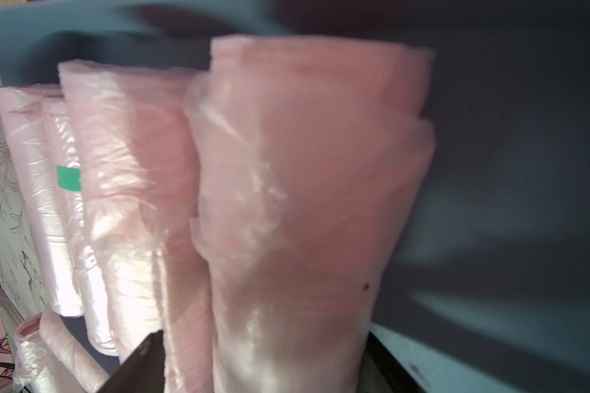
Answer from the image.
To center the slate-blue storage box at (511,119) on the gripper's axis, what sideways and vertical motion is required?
2.5 inches to the right / 2.8 inches up.

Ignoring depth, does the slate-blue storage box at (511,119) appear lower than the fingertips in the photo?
No.

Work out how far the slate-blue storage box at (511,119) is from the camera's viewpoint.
2.7 inches.

